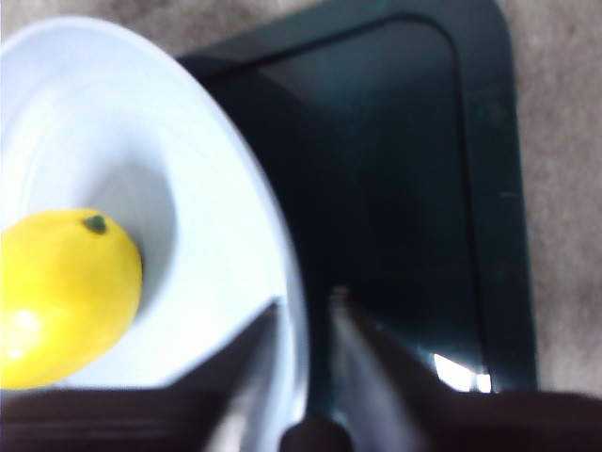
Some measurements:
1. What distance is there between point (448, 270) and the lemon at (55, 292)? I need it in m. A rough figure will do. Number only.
0.12
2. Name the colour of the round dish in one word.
White
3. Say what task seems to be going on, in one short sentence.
The gripper seems to be placing a fruit in a dish or picking it up from there.
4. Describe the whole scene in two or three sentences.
A yellow fruit with a green tip, possibly a toy, sits in a round white dish at the left. The dish overlaps a dark tray with a raised rim, which rests on a mottled greyish-brown surface. Blurry dark gripper parts show along the bottom edge.
